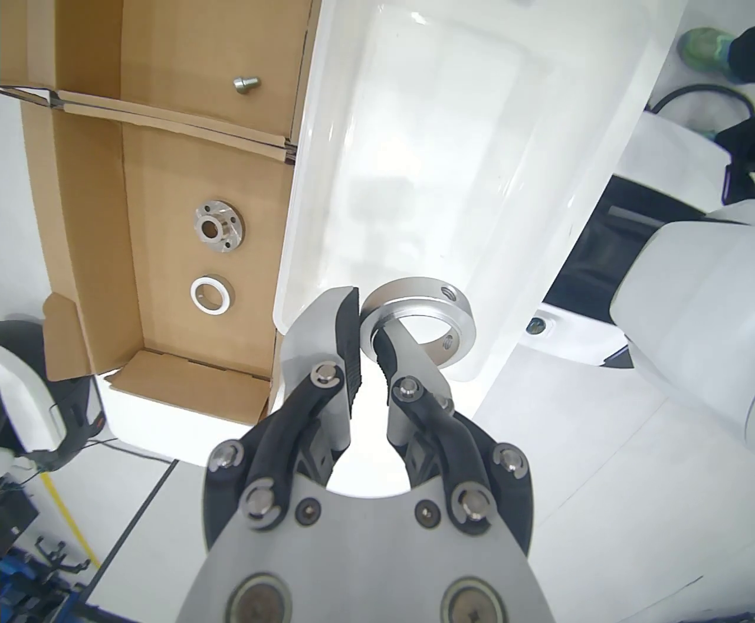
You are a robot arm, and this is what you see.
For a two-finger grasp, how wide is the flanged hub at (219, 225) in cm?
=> Roughly 5.9 centimeters.
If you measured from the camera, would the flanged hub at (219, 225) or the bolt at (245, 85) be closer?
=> The bolt.
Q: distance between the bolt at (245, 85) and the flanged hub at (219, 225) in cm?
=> Roughly 13.2 centimeters.
